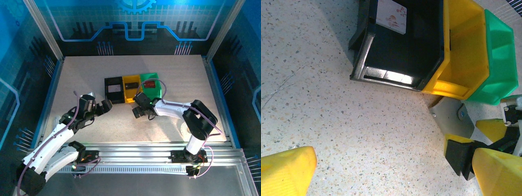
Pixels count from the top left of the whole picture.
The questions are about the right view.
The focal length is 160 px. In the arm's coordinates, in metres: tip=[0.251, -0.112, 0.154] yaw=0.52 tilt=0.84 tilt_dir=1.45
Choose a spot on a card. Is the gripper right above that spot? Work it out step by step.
Card: at (391, 16)
Going straight down, the gripper lands at: (335, 138)
Gap right in the image ≈ 0.081 m
Gap up in the image ≈ 0.205 m
Image right, in the arm's axes = (cos(yaw), sin(yaw)) = (cos(0.52), sin(0.52)) = (0.868, 0.497)
Image up, in the arm's axes = (-sin(yaw), cos(yaw)) = (-0.497, 0.868)
Move = gap right × image right + gap up × image up = 0.081 × (0.868, 0.497) + 0.205 × (-0.497, 0.868) = (-0.032, 0.218) m
Target = tip + move = (0.251, -0.112) + (-0.032, 0.218) = (0.219, 0.106) m
Distance to move = √((-0.032)² + 0.218²) = 0.220 m
Lined up (within 0.02 m)? 0.220 ≥ 0.02, so no
